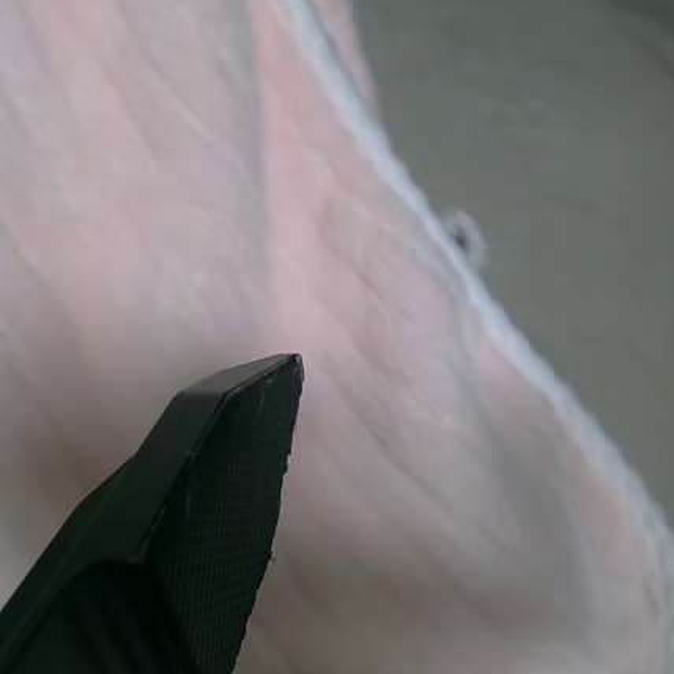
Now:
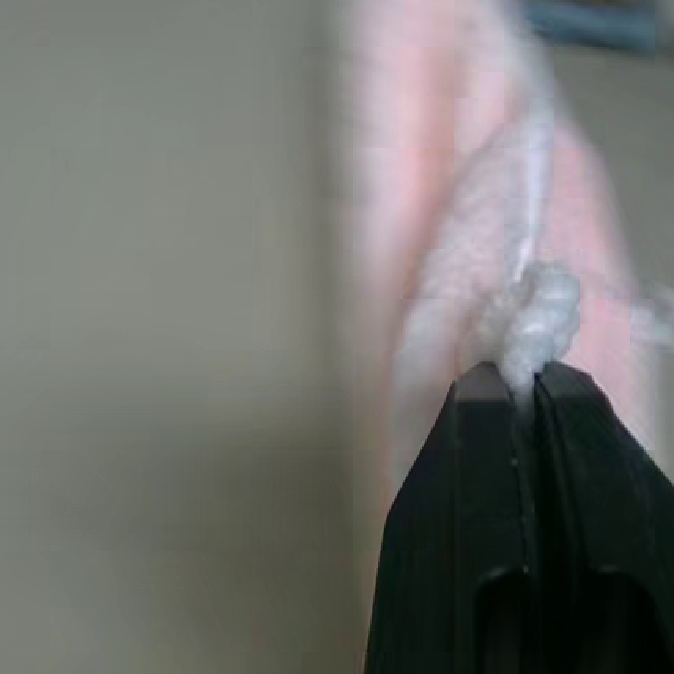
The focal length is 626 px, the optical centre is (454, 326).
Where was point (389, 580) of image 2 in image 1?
on the gripper
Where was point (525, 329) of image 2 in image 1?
moved
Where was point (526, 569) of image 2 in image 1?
on the gripper
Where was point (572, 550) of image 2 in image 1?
on the gripper
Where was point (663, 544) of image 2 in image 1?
on the gripper
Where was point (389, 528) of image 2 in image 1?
on the gripper
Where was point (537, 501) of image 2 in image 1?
on the gripper
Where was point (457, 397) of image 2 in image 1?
on the gripper
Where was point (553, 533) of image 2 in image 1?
on the gripper
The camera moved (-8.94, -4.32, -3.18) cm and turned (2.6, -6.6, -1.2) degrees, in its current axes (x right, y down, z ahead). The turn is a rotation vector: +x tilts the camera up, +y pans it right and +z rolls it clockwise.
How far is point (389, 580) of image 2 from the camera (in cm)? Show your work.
Same point in image 1: it moves with the camera, so can't triangulate
Estimated depth ≈ 6.0 cm
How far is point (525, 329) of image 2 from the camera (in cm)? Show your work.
Same point in image 1: it moved, so can't triangulate
Estimated depth ≈ 9.2 cm
